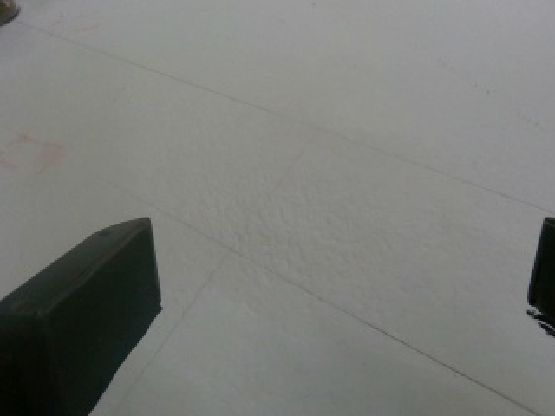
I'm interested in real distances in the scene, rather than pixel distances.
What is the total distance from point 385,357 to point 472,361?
36mm

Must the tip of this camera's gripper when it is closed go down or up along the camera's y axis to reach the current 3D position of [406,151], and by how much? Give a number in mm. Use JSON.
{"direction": "up", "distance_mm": 39}

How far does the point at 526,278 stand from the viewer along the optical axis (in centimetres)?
16.6

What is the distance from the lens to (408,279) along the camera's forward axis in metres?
0.177

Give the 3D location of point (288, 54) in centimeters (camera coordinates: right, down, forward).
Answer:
(0.9, -11.3, 27.7)

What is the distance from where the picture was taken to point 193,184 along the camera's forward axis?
230 mm

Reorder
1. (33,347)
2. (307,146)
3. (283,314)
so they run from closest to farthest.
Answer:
(33,347)
(283,314)
(307,146)

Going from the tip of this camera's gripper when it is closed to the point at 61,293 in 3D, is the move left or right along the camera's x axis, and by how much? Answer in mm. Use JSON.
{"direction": "left", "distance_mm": 52}

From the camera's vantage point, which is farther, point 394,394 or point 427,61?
point 427,61

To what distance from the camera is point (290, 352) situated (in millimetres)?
171

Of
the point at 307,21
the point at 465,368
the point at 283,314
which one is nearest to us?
the point at 465,368

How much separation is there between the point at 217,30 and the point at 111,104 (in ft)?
0.335

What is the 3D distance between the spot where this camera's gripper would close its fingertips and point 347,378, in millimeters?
84

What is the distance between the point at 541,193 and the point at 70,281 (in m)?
0.211

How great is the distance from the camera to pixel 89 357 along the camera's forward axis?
6.8cm

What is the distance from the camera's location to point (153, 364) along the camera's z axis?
0.180 m

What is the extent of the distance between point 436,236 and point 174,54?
0.783 feet

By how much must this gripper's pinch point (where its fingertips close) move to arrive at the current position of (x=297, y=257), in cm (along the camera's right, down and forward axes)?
(-0.7, 1.9, 8.2)

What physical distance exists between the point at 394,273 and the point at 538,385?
0.240 ft

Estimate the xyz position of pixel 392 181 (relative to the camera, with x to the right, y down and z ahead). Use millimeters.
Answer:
(64, -15, 206)

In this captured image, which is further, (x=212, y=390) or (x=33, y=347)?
(x=212, y=390)

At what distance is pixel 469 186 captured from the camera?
19.6cm

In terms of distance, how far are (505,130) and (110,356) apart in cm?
22.5

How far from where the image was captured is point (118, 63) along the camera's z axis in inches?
12.09

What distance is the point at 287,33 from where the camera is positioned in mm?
290

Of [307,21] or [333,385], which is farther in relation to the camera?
[307,21]

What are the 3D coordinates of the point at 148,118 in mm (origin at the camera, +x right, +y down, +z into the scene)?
(-88, -62, 267)
